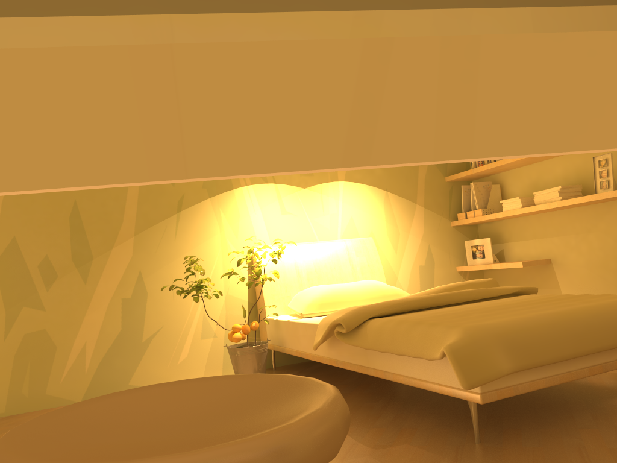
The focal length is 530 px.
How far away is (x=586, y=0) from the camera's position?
182mm

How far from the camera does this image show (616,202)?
3.63 metres

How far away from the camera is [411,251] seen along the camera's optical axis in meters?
4.53

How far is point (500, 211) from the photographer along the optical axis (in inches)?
177

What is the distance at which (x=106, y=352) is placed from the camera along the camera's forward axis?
3.46 meters

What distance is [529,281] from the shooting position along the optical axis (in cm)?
436

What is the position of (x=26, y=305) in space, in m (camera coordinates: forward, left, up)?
(3.30, 1.74, -0.46)

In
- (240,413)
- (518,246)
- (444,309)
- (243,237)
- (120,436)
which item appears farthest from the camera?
(518,246)

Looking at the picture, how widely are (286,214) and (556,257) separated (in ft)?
6.88

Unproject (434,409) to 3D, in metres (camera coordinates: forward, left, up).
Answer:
(2.41, -0.57, -0.80)

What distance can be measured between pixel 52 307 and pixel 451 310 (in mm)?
2444

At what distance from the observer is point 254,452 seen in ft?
1.33

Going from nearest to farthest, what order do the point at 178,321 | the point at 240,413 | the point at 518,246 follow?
the point at 240,413, the point at 178,321, the point at 518,246

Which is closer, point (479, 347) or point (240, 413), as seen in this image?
point (240, 413)

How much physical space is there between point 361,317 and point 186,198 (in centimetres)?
186

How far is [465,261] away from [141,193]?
9.23ft

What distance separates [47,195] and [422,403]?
260 centimetres

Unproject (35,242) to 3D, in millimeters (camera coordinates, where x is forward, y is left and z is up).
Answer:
(3362, 1715, -70)

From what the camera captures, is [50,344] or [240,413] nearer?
[240,413]

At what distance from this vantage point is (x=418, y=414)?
235 centimetres

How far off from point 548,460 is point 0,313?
306cm

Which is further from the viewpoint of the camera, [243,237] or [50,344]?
[243,237]

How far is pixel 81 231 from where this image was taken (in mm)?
3477
